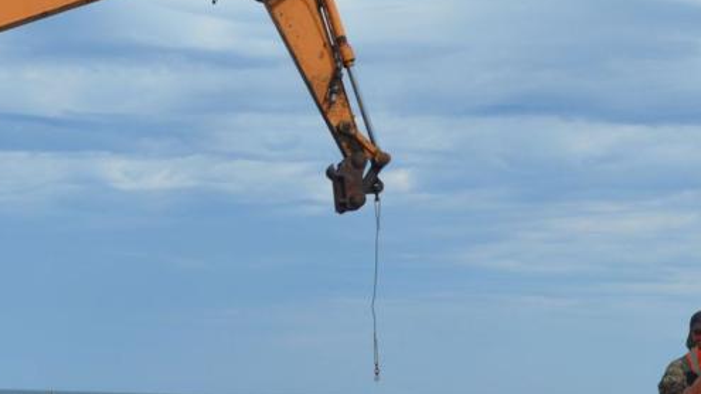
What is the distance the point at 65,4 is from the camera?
1656 cm

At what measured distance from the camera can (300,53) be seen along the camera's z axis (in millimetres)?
16538

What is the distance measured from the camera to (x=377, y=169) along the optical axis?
16.0m

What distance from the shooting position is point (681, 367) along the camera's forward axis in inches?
403

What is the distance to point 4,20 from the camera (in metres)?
16.6

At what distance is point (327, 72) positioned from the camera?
16486 millimetres

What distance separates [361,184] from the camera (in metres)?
15.8

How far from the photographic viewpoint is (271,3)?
1667cm
